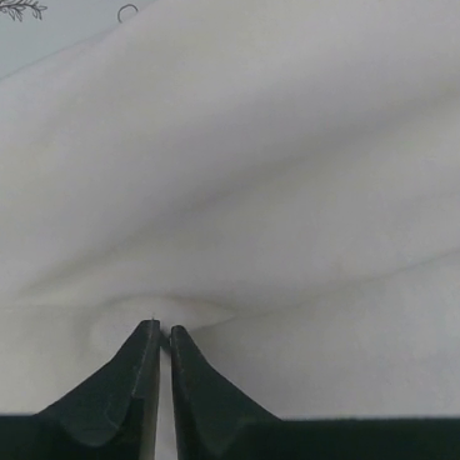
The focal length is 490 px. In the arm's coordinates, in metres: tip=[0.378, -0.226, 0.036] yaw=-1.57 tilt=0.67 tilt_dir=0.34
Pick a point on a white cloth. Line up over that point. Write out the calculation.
White cloth: at (314, 168)
Where the gripper would land: (178, 314)
Error right in the image ≈ 0.041 m
Error up in the image ≈ 0.050 m
Image right, in the arm's axes = (cos(yaw), sin(yaw)) = (cos(-1.57), sin(-1.57)) = (0.001, -1.000)
Image up, in the arm's axes = (-sin(yaw), cos(yaw)) = (1.000, 0.001)
Move = error right × image right + error up × image up = 0.041 × (0.001, -1.000) + 0.050 × (1.000, 0.001) = (0.050, -0.041) m
Goal = tip + move = (0.378, -0.226) + (0.050, -0.041) = (0.428, -0.267) m
Distance to move = √(0.050² + (-0.041)²) = 0.065 m
Lined up before the move (within 0.02 m)? 0.065 ≥ 0.02, so no
